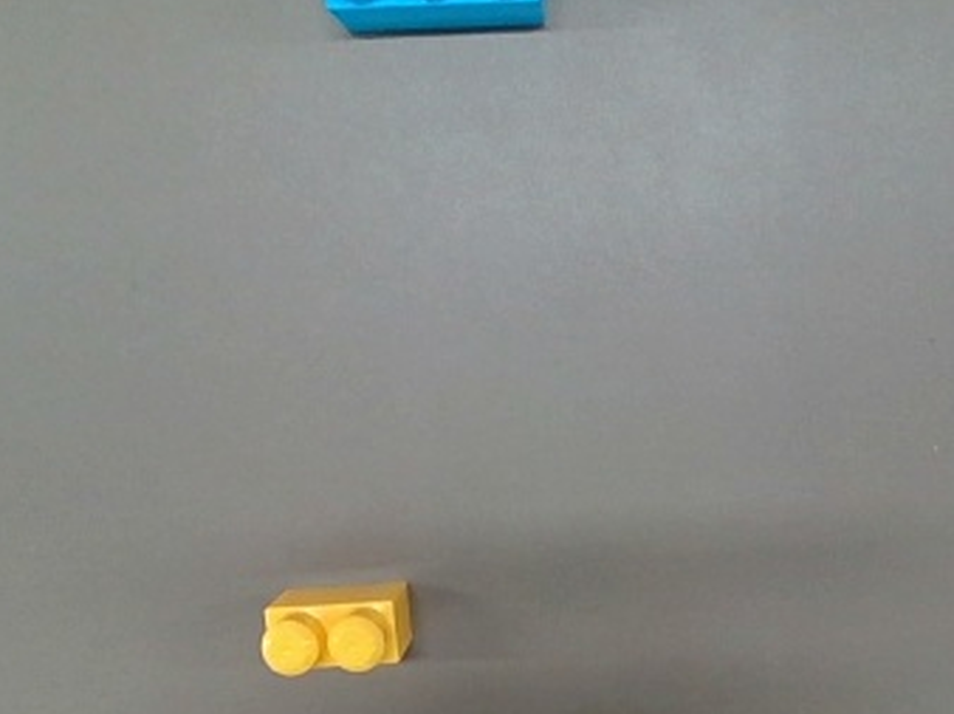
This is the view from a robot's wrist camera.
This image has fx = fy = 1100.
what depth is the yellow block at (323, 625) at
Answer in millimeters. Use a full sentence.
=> In camera coordinates, the yellow block at (323, 625) has a depth of 520mm.
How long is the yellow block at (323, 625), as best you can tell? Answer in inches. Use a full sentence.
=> A ruler laid along the yellow block at (323, 625) would read about 2.7in.
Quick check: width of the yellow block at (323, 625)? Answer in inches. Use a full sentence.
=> From the image, the width of the yellow block at (323, 625) is estimated at 1.6in.
